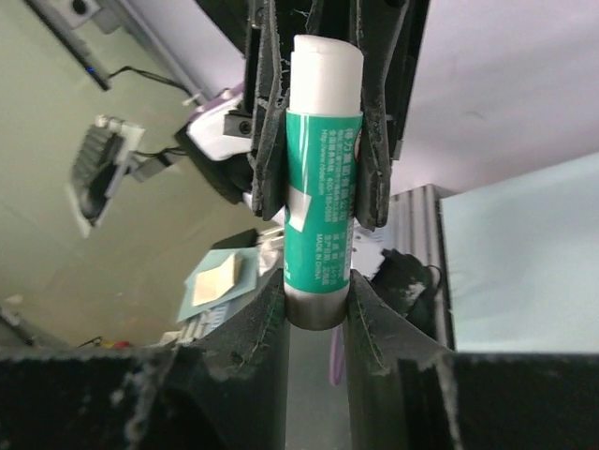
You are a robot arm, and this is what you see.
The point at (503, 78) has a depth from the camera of 0.61 m.
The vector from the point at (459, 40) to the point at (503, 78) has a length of 0.10 m.
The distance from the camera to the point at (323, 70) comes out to 0.09 m.
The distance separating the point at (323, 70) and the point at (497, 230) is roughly 0.63 m.
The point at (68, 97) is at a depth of 0.96 m.
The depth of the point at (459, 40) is 0.59 m.
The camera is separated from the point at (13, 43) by 0.89 m.
